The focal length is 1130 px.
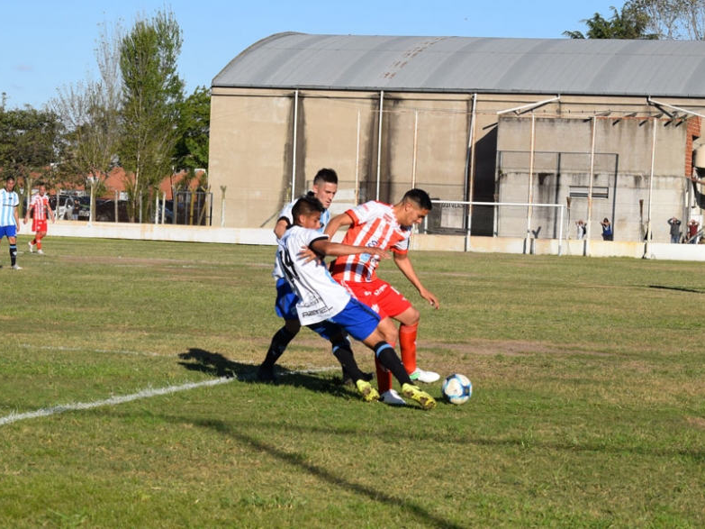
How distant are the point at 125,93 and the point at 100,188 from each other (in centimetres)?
594

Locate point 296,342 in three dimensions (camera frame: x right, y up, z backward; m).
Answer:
(-0.63, -0.88, -12.64)

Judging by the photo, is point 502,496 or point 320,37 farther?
point 320,37

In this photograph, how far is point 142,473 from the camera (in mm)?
5987

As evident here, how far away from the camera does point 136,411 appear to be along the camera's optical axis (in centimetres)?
775

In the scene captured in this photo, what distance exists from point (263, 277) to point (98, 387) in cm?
1555

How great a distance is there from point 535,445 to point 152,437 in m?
2.36

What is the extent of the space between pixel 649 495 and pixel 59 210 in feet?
188

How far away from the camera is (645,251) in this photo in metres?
44.5

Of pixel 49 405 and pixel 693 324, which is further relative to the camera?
pixel 693 324

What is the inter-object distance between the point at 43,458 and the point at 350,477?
171 cm

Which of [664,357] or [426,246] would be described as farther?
[426,246]

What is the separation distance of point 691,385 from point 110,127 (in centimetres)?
6180

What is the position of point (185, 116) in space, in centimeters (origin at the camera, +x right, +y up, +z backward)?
(-1124, 997, -7618)

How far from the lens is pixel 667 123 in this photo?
49570 mm

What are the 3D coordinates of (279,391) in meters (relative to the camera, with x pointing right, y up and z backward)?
(-0.58, -1.01, -8.93)

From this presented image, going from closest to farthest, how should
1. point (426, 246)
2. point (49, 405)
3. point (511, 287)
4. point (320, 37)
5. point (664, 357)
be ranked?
point (49, 405) < point (664, 357) < point (511, 287) < point (426, 246) < point (320, 37)

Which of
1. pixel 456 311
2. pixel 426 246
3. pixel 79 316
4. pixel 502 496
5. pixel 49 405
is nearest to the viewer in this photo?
pixel 502 496

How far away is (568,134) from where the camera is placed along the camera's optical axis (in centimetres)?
5073

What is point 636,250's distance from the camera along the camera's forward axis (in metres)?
44.6

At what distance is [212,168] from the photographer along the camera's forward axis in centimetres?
5765

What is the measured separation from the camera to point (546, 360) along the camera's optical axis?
38.2ft

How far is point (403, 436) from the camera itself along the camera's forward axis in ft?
23.6
